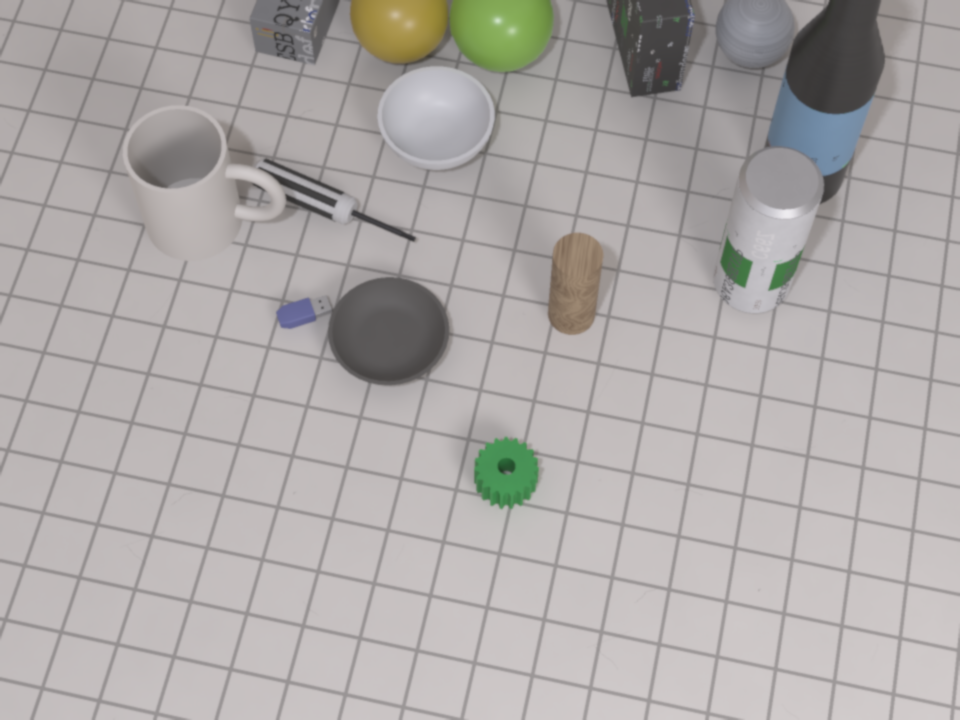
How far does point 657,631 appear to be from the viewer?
1096 millimetres

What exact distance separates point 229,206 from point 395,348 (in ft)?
0.485

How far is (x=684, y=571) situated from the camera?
1.114m

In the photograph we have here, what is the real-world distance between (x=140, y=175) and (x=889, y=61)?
54.9 centimetres

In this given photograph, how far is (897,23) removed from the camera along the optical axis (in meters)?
1.302

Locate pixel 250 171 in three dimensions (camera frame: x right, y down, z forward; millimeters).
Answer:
(-151, -124, 1151)

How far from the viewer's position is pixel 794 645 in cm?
109.3

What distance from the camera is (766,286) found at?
3.792ft

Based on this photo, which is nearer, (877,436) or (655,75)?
(877,436)

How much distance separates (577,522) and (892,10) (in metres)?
0.475

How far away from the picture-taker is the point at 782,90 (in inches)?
45.43

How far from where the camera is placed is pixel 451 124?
1256 millimetres

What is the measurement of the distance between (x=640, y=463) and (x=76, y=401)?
37.6 centimetres

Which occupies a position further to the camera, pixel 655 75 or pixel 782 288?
pixel 655 75

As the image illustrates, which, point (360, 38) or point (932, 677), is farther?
point (360, 38)

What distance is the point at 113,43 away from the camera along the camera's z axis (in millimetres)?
1291

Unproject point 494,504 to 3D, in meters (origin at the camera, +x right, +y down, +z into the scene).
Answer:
(0.009, 0.093, 1.132)

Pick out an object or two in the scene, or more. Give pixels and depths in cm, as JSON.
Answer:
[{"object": "USB stick", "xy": [302, 312], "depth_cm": 118.2}]
